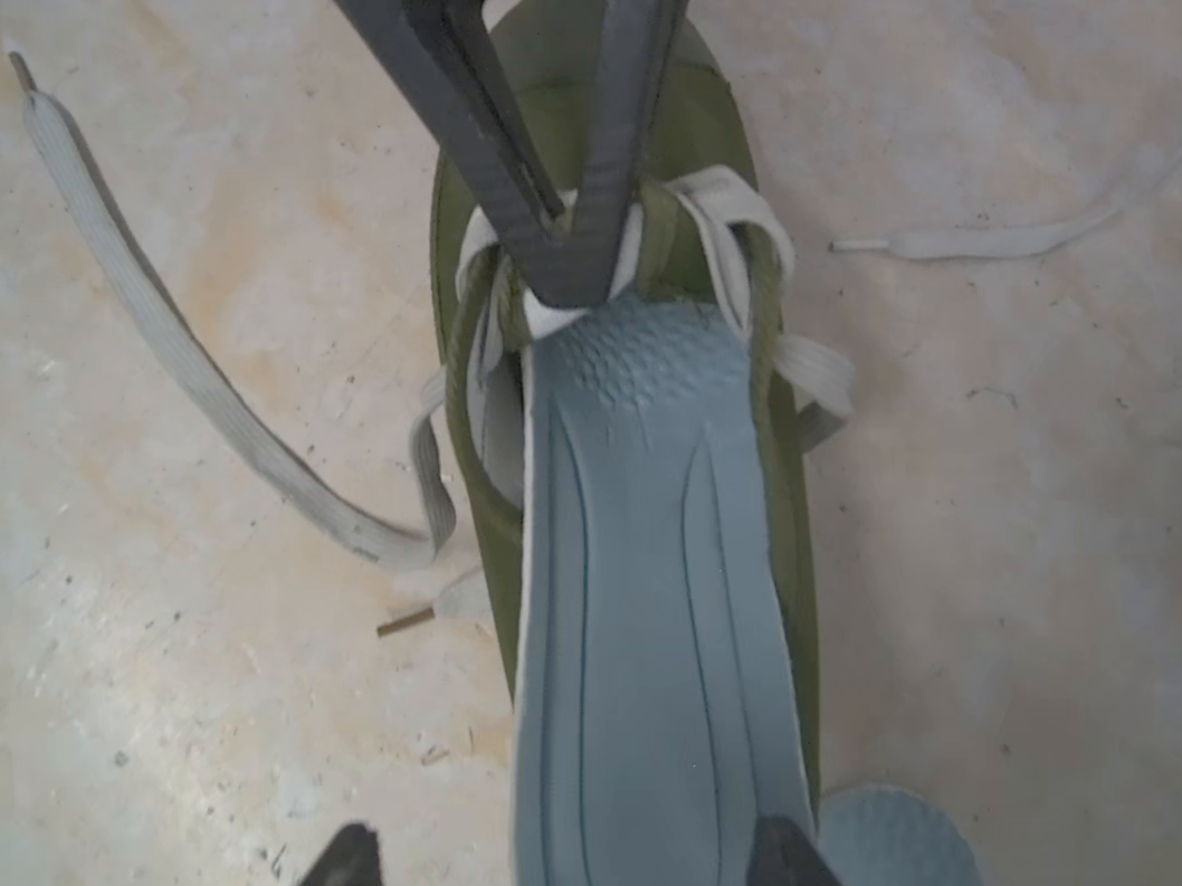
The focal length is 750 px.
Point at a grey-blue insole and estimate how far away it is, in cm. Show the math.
Pixel: (654, 670)
Edge pixels: (520, 665), (789, 665)
Size in pixels = 789 - 520 = 269 px
Actual size ≈ 5.6 cm
Distance = focal length * actual size / size in pixels = 750 * 5.6 / 269 = 15.6 cm
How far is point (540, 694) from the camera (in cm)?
14.8
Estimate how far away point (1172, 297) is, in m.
0.259
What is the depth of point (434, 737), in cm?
21.8
